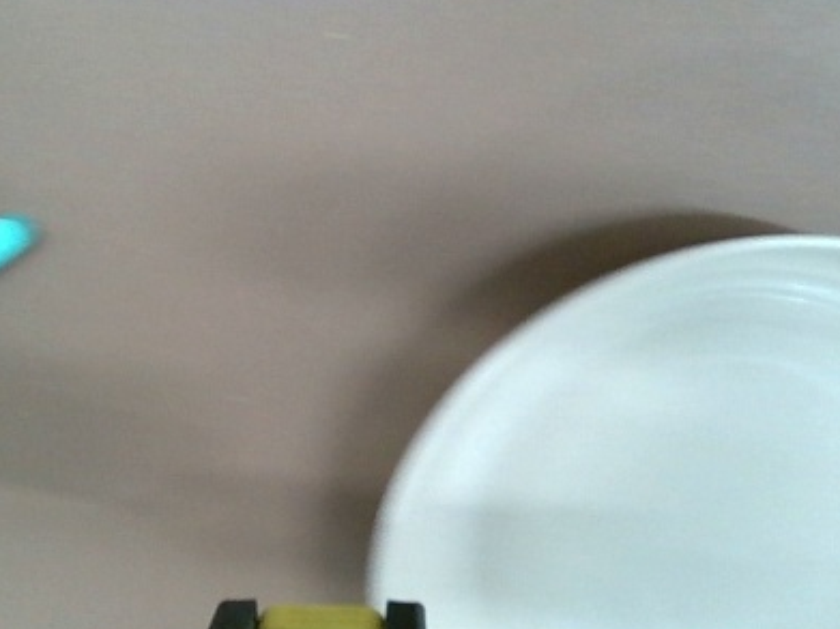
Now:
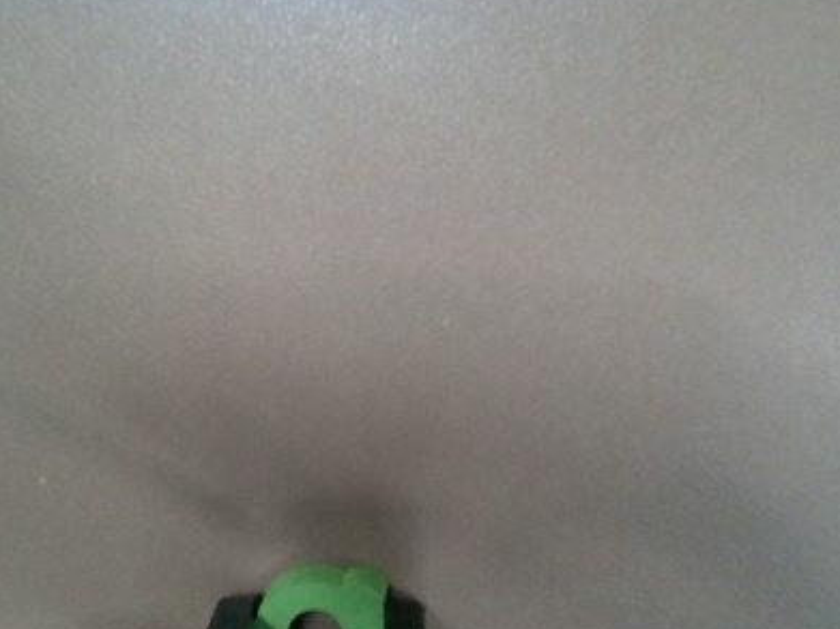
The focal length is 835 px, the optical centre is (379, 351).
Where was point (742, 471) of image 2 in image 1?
out of view
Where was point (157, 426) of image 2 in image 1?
out of view
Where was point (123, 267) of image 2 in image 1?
out of view
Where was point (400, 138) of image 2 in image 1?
out of view
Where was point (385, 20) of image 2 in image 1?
out of view
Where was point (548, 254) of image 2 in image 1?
out of view
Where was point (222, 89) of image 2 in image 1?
out of view
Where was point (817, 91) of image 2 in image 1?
out of view
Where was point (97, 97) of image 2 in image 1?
out of view
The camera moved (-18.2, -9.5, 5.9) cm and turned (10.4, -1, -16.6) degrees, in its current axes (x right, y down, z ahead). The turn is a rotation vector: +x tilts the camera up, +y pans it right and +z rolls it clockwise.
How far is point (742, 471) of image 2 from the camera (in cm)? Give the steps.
In image 1: out of view, so can't triangulate
Depth ≈ 14.9 cm
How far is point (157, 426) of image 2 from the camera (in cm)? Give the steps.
In image 1: out of view, so can't triangulate
Depth ≈ 15.4 cm
